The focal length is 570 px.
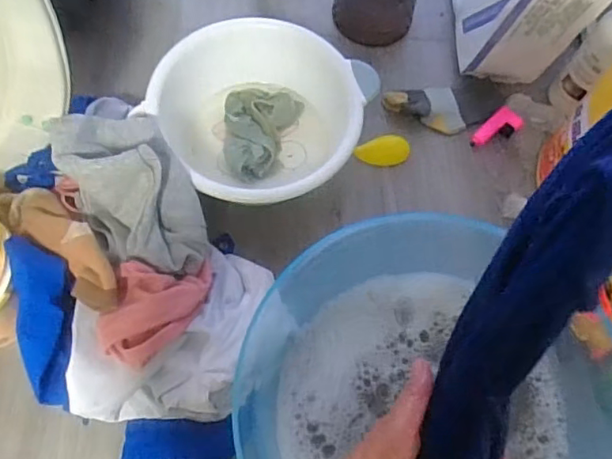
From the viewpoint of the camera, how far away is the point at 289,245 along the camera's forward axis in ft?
2.388

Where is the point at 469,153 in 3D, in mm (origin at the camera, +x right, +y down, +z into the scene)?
(219, -101, 768)

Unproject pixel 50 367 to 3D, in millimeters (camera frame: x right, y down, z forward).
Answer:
(-257, 138, 572)

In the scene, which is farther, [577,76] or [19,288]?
[577,76]

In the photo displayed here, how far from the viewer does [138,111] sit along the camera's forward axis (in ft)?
2.172

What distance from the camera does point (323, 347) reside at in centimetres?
61.5

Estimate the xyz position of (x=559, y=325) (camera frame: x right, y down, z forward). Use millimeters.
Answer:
(168, 64, 380)

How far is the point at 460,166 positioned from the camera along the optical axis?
0.764 m

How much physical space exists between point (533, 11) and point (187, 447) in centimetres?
63.6

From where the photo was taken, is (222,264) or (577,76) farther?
(577,76)

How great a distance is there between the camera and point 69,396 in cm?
55.8

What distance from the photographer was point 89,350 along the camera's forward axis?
570 millimetres

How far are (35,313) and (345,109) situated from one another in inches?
16.08

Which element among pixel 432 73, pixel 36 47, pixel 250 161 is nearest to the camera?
pixel 36 47

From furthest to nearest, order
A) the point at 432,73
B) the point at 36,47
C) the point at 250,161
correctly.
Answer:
1. the point at 432,73
2. the point at 250,161
3. the point at 36,47

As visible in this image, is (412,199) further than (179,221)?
Yes

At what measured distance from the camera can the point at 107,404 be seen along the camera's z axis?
0.566 metres

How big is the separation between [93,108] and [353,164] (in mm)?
334

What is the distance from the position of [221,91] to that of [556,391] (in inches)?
21.46

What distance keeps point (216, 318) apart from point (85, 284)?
131mm

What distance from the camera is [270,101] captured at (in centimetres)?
75.7

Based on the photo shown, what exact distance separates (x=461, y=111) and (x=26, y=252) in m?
0.569

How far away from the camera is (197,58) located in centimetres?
74.6
